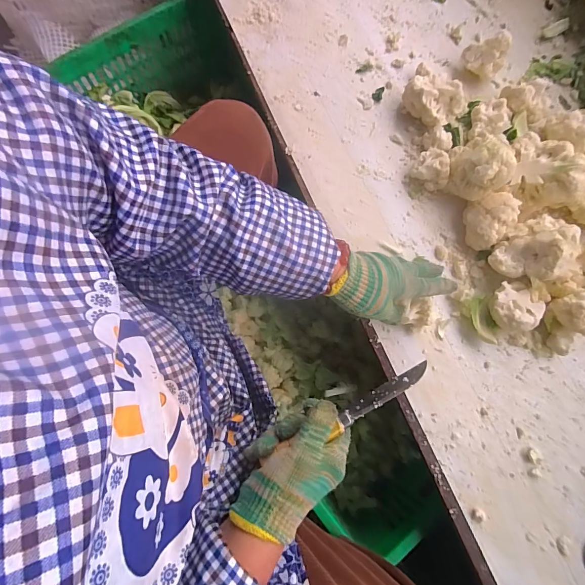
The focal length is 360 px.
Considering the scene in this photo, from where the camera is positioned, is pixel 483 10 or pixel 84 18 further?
pixel 84 18

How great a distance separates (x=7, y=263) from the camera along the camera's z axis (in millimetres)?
162

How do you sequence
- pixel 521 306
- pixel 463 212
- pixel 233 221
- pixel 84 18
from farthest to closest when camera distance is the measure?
pixel 84 18, pixel 463 212, pixel 521 306, pixel 233 221

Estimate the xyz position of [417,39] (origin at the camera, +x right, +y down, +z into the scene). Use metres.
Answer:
(0.217, -0.438, 0.626)

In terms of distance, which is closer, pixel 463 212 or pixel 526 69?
pixel 463 212

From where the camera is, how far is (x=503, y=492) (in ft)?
1.435

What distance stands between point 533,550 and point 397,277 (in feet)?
1.170

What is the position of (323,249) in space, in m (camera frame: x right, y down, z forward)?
(0.030, -0.041, 0.344)

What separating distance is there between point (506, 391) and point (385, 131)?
0.418 metres

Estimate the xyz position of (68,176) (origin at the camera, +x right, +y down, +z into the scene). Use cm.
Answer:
(-13.2, -6.8, 21.3)

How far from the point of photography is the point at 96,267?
202 mm

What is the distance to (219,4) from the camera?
0.625 meters

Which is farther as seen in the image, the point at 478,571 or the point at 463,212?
the point at 463,212

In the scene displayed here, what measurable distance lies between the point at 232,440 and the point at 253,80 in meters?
0.561

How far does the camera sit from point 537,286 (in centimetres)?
45.5

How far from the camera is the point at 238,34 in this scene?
62.6 centimetres

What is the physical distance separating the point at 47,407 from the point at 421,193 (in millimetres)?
534

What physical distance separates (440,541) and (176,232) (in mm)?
526

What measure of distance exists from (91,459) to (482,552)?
1.562 feet

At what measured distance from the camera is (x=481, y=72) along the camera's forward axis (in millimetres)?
583

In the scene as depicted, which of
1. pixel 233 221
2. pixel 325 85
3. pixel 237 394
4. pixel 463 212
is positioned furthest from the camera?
pixel 325 85

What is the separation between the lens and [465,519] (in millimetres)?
431

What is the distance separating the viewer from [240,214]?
308 millimetres
